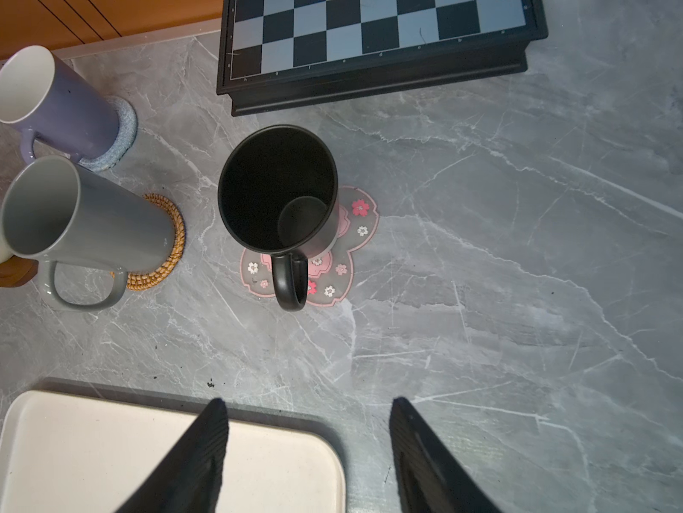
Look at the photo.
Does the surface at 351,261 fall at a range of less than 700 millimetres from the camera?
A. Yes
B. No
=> A. Yes
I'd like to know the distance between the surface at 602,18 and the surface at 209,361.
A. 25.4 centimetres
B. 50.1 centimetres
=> B. 50.1 centimetres
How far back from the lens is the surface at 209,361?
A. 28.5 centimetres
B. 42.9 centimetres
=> A. 28.5 centimetres
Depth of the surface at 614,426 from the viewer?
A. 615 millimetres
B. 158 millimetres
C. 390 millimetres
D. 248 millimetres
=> D. 248 millimetres
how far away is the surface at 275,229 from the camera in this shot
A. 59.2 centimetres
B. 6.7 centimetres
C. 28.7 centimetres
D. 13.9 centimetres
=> C. 28.7 centimetres
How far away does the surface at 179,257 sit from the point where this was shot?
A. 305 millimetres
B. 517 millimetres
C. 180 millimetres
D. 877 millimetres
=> A. 305 millimetres
